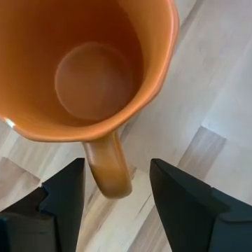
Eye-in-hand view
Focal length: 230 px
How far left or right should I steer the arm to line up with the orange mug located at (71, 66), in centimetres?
Probably 2.9 cm left.
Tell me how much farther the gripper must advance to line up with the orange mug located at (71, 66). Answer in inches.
Around 2.6 in forward.
